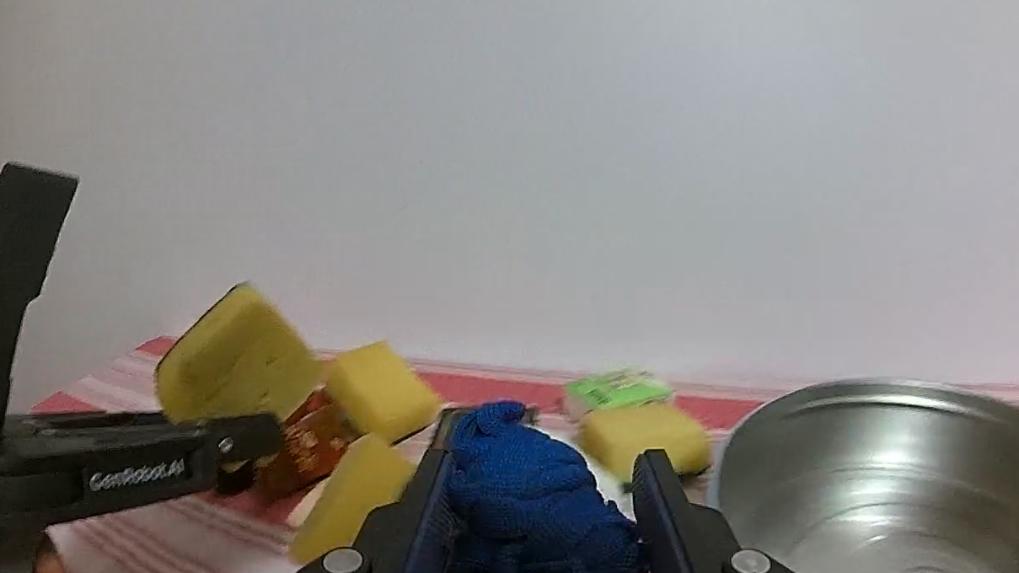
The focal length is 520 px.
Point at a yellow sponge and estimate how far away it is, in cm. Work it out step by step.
Pixel: (369, 381)
Endpoints: (341, 354), (416, 432)
Apparent size = sqrt((416 - 341)^2 + (432 - 354)^2) = 108 px
Actual size: about 6.9 cm
Distance = focal length * actual size / apparent size = 520 * 6.9 / 108 = 33.2 cm
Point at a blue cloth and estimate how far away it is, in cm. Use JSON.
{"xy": [543, 544], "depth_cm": 10.4}
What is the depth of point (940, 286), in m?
0.340
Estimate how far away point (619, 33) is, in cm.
32.4
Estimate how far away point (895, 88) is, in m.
0.295
